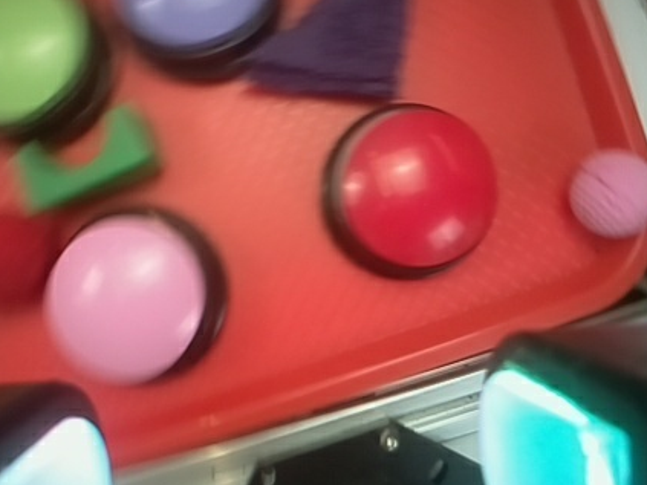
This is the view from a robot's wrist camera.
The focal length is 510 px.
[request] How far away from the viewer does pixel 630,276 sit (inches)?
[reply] Roughly 10.2 inches from the viewpoint.
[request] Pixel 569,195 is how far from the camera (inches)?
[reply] It's 10.2 inches away.
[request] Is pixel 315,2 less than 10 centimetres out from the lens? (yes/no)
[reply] No
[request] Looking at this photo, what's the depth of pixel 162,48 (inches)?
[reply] About 9.0 inches.
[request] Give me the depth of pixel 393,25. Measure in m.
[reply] It's 0.247 metres away.
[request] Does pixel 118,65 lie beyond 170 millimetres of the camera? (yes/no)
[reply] Yes
